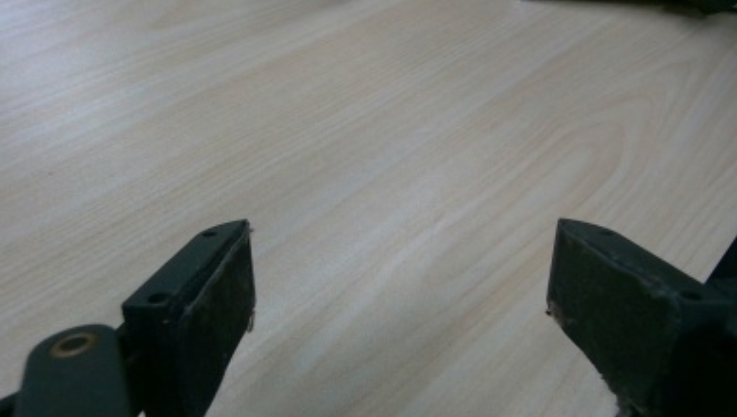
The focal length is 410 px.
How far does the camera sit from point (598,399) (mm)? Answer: 123 millimeters
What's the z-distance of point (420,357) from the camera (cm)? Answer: 12 centimeters
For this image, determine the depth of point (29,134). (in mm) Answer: 156 millimeters
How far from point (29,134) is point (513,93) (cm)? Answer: 20 centimeters
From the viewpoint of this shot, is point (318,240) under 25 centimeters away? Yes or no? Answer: yes
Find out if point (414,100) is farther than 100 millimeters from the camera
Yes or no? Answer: yes
